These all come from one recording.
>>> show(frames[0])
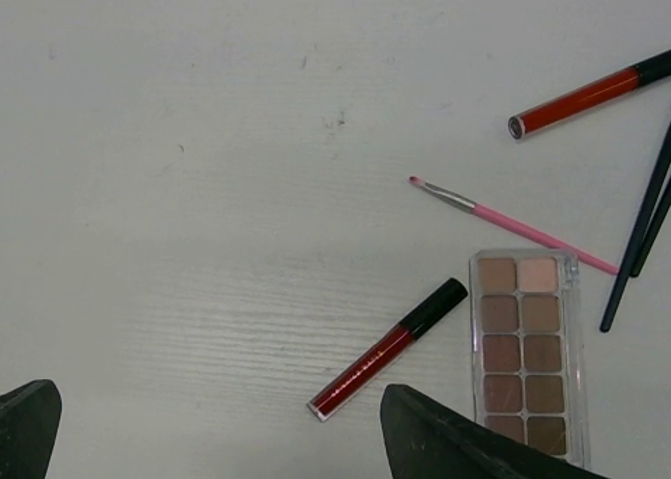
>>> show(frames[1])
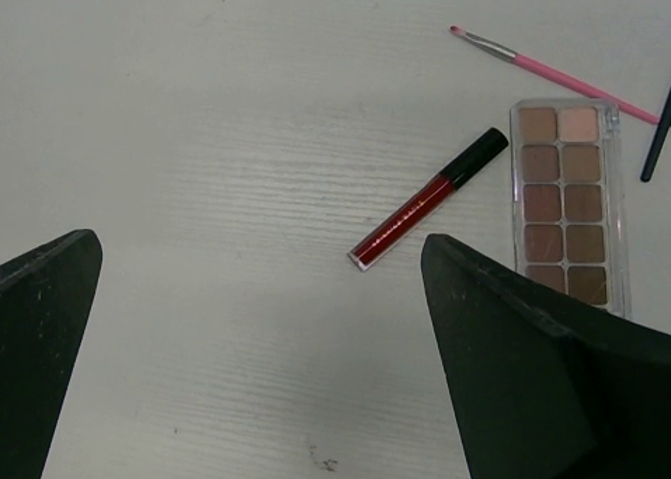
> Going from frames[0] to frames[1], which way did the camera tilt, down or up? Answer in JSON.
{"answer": "down"}
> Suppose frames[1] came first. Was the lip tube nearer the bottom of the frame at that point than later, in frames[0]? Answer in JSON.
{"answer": "no"}
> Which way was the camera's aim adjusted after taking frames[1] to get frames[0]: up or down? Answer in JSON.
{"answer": "up"}
